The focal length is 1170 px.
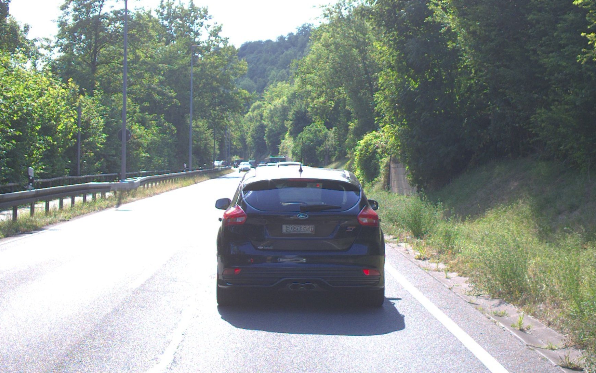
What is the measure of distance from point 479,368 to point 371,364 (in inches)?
32.2

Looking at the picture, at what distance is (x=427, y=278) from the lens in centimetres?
1544

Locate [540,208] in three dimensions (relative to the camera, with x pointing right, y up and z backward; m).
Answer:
(4.50, -0.41, -21.75)

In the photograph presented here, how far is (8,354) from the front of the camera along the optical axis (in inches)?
369

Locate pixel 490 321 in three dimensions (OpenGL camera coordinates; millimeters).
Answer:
(1847, -1290, -11282)

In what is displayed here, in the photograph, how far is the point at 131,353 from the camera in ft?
30.7

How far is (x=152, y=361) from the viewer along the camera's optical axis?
9.15 metres

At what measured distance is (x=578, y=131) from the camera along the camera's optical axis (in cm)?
2312

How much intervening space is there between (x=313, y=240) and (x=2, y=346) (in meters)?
3.29

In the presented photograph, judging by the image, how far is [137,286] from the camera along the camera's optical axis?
14210mm

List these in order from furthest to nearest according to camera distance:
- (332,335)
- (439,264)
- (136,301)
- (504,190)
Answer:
(504,190) → (439,264) → (136,301) → (332,335)

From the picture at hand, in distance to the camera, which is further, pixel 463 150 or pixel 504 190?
pixel 463 150

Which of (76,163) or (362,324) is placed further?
(76,163)

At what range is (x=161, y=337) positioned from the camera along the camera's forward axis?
10124 millimetres

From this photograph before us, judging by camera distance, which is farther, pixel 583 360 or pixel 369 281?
pixel 369 281

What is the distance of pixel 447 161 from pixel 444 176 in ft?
1.50

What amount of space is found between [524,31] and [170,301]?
1343 cm

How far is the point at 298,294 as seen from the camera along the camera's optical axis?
39.5 feet

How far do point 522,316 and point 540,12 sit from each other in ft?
43.8

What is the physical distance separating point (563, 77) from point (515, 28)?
1.59 m

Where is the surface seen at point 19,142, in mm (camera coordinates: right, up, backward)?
(-9311, 1457, -39105)

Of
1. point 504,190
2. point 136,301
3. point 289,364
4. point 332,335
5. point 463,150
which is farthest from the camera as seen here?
point 463,150

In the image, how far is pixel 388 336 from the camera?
10.4 meters
